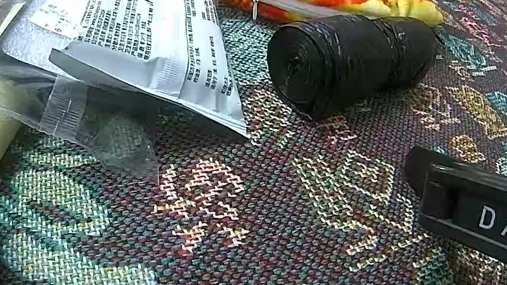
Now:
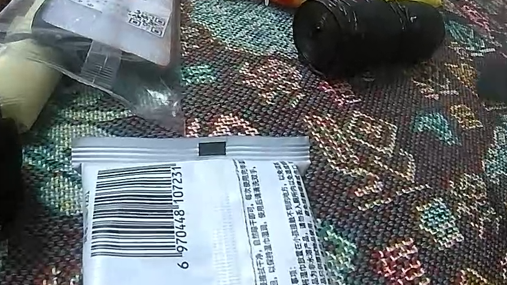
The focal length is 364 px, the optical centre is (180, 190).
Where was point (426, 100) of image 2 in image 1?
[427, 132]
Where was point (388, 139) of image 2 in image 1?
[385, 184]
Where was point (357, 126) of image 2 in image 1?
[352, 169]
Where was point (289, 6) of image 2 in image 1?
[279, 23]
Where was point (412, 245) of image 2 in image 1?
out of view
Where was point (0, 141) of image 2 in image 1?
out of view
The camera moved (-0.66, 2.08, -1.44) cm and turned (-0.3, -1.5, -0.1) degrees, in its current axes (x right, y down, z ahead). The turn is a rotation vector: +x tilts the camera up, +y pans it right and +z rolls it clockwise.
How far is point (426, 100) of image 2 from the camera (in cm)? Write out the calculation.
Same point in image 1: (427, 132)
Lens distortion: too large to triangulate
Depth by eye ≈ 17.5 cm
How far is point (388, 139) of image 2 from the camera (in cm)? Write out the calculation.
Same point in image 1: (385, 184)
Lens distortion: too large to triangulate
Depth by eye ≈ 15.3 cm
